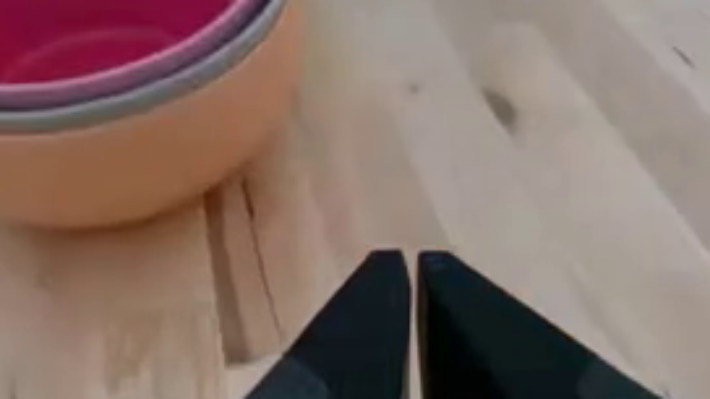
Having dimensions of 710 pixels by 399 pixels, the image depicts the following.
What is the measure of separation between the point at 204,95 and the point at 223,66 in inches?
0.46

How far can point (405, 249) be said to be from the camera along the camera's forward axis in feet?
1.046

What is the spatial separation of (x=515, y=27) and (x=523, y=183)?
0.124 m

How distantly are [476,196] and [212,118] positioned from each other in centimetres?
11.0

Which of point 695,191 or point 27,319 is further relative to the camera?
point 695,191

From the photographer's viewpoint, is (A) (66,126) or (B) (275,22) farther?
(B) (275,22)

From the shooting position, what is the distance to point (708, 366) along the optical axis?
27.2 centimetres

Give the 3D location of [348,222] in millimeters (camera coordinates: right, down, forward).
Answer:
(-3, 9, 332)

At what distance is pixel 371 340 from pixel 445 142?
29.1 centimetres

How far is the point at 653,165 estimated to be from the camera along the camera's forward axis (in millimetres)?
346

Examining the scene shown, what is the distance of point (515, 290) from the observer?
11.83 inches

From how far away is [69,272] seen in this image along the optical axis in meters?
0.320

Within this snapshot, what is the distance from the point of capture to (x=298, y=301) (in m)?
0.303

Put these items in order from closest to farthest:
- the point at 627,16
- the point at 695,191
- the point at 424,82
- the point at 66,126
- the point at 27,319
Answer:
the point at 66,126, the point at 27,319, the point at 695,191, the point at 424,82, the point at 627,16

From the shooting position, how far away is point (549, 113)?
376mm

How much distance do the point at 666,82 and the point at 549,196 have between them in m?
0.099

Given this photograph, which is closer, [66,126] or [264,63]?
[66,126]

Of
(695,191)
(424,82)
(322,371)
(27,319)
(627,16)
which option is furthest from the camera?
(627,16)

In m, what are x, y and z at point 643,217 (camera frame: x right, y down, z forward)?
(0.109, 0.007, 0.323)

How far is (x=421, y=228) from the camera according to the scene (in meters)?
0.327

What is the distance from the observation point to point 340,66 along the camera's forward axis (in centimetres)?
41.5

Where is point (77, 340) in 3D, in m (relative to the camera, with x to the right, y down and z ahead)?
(-0.097, 0.049, 0.295)

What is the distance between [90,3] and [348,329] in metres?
0.338
